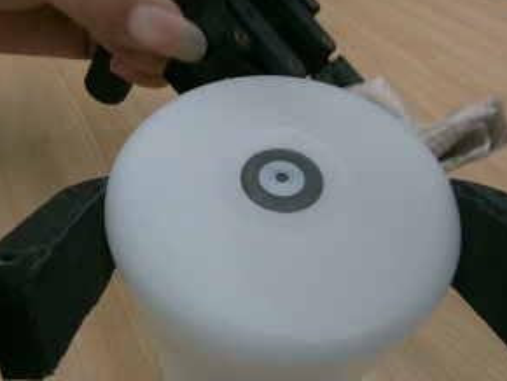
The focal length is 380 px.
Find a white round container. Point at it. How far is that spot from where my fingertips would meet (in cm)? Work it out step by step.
Where the fingertips would meet: at (272, 193), depth ≈ 11.2 cm
White round container: at (282, 217), depth ≈ 7.3 cm
Ahead = object depth - fingertip depth = 7.3 - 11.2 = -3.9 cm
Right of the fingertips ≈ -0.1 cm
Down from the fingertips ≈ 0.2 cm
Distance = √(ahead² + right² + down²) = √((-3.9)² + (-0.1)² + 0.2²) = 3.9 cm
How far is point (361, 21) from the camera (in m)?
0.386
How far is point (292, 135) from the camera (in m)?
0.086
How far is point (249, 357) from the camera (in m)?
0.060
